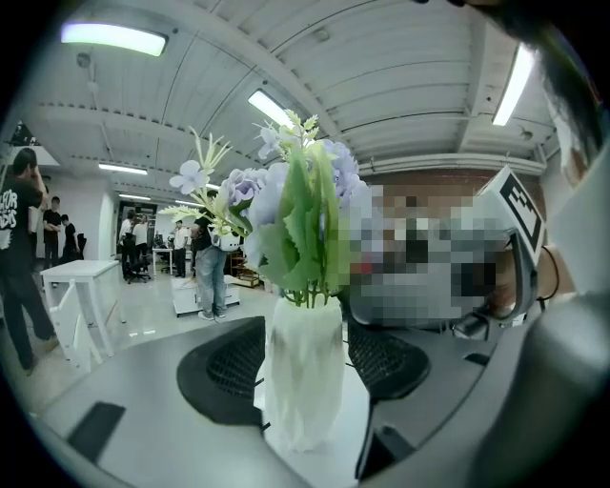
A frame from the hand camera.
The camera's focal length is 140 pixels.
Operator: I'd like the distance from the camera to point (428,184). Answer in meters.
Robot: roughly 1.95 metres
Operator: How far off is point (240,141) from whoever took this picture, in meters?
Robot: roughly 2.16 metres
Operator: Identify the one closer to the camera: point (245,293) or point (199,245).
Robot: point (199,245)
